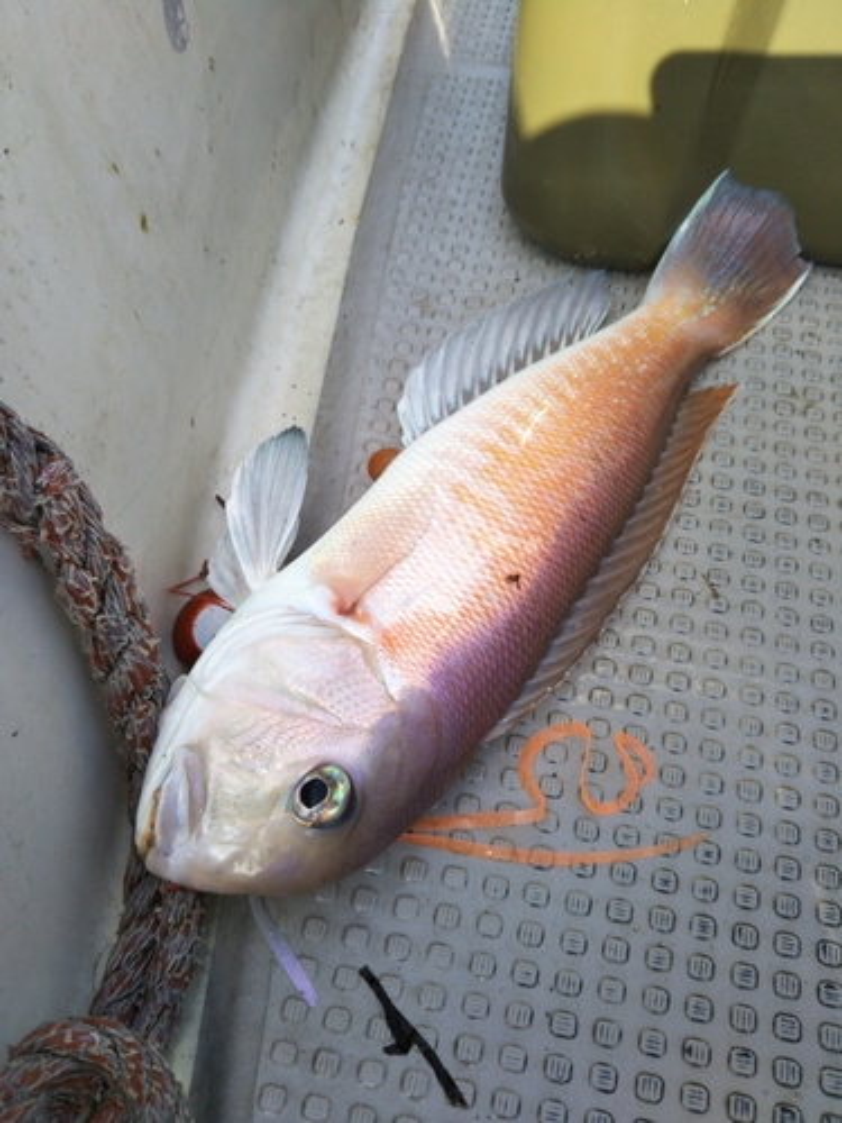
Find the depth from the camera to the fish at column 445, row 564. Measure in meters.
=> I'd estimate 0.493 meters.
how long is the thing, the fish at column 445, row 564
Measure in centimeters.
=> I'd put the fish at column 445, row 564 at 38.0 centimeters.
